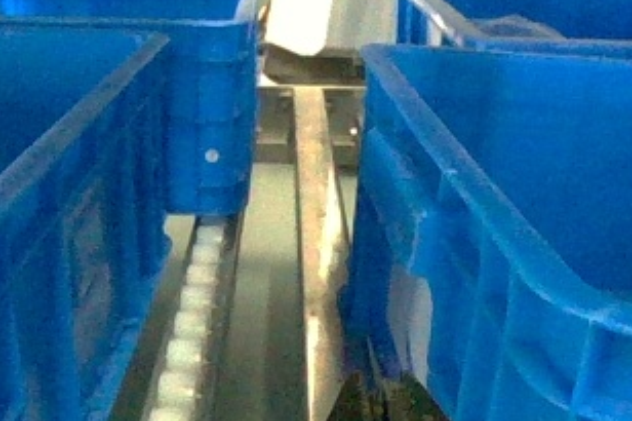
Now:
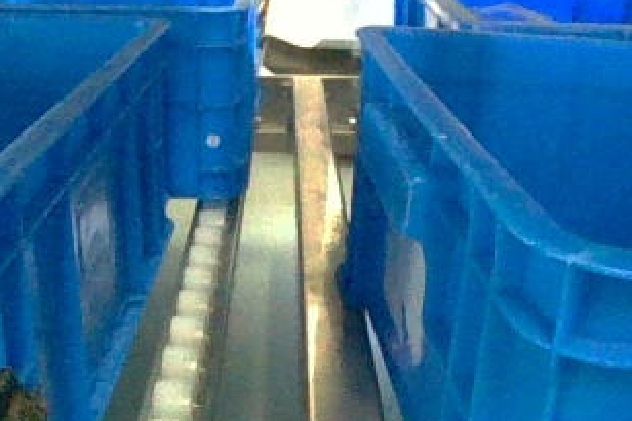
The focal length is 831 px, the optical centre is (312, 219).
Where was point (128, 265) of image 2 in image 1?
[123, 288]
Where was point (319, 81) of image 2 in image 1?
[320, 91]
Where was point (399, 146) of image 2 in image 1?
[404, 176]
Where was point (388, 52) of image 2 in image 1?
[393, 73]
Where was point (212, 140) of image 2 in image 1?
[211, 155]
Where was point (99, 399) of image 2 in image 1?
out of view
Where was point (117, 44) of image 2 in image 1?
[115, 58]
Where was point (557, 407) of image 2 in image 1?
out of view
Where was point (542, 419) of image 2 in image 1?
out of view
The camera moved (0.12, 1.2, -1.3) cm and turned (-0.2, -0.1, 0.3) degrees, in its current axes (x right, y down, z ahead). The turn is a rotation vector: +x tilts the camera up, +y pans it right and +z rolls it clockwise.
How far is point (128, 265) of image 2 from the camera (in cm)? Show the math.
In image 1: (123, 288)
Lens distortion: small
With the camera's turn undone = (123, 288) rotated by (0.2, 0.1, -0.3) degrees = (125, 286)
Parallax in y = 286 - 265 = 21 px
Pixels from centre = 286 - 219 = 67 px
Depth = (focal length * move down - pixels from centre * move ahead) / parallax = (831 * 1.2 - 67 * (-1.3)) / 21 = (997.2 - (-87.1)) / 21 = 1084.3 / 21 = 51.6 cm
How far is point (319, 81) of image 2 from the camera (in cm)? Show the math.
In image 1: (320, 91)
Lens distortion: small
With the camera's turn undone = (320, 91) rotated by (0.2, 0.1, -0.3) degrees = (321, 88)
Parallax in y = 88 - 81 = 7 px, too small to triangulate
Depth by eye: about 107.1 cm
